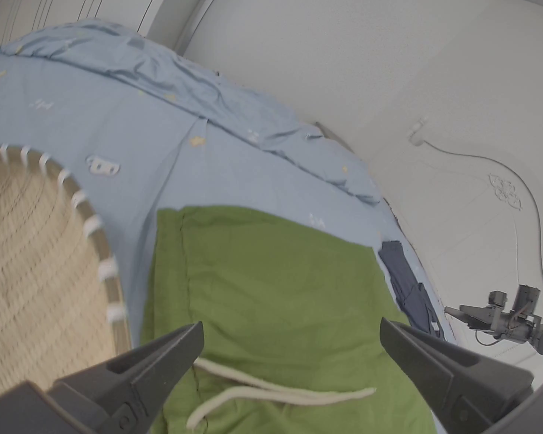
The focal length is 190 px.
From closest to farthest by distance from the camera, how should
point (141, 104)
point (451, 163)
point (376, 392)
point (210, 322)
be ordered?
point (210, 322), point (376, 392), point (141, 104), point (451, 163)

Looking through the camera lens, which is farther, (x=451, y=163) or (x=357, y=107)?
(x=357, y=107)

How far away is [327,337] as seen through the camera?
195mm

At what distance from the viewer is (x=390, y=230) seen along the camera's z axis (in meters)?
0.741

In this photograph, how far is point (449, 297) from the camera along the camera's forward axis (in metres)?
0.602

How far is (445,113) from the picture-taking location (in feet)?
2.752

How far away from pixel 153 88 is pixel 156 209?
0.371 metres

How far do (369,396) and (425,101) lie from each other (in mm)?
1657

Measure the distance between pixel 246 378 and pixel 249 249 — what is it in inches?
5.75

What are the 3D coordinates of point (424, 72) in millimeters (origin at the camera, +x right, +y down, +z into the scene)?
(1195, -1213, 1053)

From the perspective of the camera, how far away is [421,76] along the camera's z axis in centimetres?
107.2

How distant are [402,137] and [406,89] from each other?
547mm

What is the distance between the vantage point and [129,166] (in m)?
0.234

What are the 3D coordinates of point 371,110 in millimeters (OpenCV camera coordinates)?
(842, -945, 1428)

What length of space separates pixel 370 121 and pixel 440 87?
2.189ft

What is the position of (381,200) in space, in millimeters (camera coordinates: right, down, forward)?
(616, -99, 980)

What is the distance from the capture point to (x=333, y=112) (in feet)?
4.710

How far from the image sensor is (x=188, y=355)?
0.236 ft

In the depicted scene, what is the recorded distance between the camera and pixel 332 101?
4.506 feet

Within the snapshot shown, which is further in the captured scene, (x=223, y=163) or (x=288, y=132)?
(x=288, y=132)

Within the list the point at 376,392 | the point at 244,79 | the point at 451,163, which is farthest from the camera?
the point at 244,79

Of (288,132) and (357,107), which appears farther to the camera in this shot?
(357,107)

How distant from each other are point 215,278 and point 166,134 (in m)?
0.292
